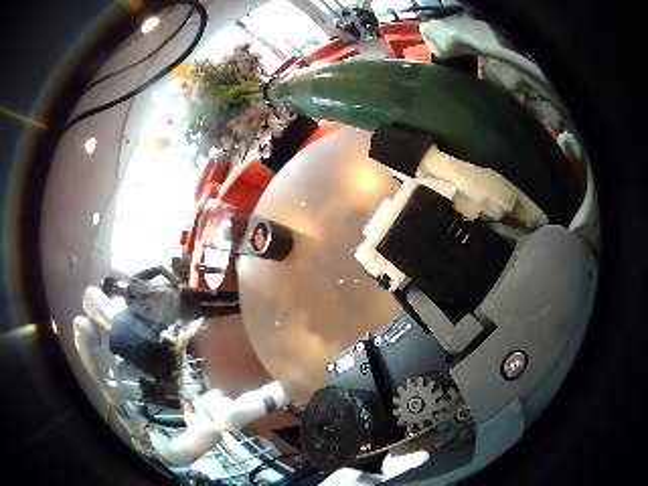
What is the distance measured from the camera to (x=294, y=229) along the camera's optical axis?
0.491 metres

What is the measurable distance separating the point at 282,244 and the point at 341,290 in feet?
0.722

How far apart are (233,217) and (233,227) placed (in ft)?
0.089

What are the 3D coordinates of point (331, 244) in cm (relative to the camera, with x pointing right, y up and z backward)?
(3.2, -1.3, -39.8)

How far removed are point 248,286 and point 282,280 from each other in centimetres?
21.8

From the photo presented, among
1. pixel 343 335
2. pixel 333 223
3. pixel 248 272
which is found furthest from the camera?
pixel 248 272

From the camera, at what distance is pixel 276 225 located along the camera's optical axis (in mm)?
457

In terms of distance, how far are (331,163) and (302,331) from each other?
51.6cm

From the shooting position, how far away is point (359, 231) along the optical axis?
0.357m

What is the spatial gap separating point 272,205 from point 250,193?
125.0cm

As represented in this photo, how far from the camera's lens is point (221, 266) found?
153.9 centimetres

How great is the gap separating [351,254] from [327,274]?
83mm

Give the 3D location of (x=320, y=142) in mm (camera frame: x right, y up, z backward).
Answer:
(8, 363, -517)

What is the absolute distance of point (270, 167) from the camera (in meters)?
0.801

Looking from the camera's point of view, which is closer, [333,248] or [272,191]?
[333,248]

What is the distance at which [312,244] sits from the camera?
0.434 metres

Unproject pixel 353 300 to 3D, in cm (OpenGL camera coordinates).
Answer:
(7.8, -13.9, -32.6)

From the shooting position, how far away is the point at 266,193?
0.655 m

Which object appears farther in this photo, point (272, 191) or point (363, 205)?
point (272, 191)

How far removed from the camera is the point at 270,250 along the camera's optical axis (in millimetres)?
425

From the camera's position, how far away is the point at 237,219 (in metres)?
0.369

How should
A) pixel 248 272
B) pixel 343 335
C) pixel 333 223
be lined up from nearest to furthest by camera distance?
pixel 343 335
pixel 333 223
pixel 248 272
